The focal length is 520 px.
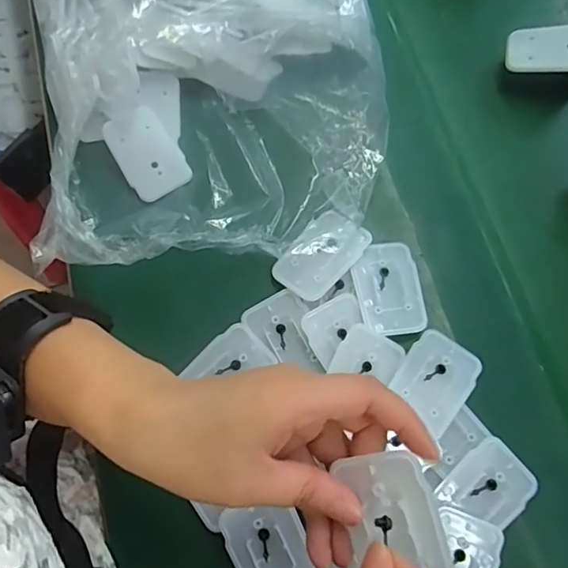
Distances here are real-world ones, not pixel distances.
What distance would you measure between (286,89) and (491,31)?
190mm

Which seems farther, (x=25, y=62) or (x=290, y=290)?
(x=25, y=62)

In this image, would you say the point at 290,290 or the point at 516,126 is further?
the point at 516,126

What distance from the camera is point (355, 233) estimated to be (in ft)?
1.21

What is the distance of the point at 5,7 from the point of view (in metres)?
0.73

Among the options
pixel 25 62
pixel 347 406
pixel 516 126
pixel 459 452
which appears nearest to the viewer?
pixel 347 406

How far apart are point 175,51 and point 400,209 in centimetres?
20.9

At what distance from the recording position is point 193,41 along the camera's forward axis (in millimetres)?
398

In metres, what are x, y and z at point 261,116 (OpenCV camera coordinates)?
(-0.017, -0.131, 0.407)

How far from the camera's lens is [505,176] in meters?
0.41

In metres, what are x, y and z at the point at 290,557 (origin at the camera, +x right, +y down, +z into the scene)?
(0.004, 0.161, 0.312)

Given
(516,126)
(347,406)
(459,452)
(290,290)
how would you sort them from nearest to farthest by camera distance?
(347,406)
(459,452)
(290,290)
(516,126)

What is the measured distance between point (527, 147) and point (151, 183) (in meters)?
0.30

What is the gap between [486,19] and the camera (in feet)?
1.46

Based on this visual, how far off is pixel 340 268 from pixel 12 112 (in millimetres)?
547

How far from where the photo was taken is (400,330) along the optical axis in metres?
0.34

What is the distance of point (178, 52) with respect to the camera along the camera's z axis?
1.307 ft

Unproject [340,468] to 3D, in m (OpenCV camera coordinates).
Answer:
(0.026, 0.085, 0.241)

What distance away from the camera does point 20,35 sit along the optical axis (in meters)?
0.72

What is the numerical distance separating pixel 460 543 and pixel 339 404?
0.509 feet

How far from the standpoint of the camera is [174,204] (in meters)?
0.39

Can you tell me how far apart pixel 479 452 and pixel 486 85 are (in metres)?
0.30

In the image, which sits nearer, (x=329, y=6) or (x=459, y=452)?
(x=459, y=452)
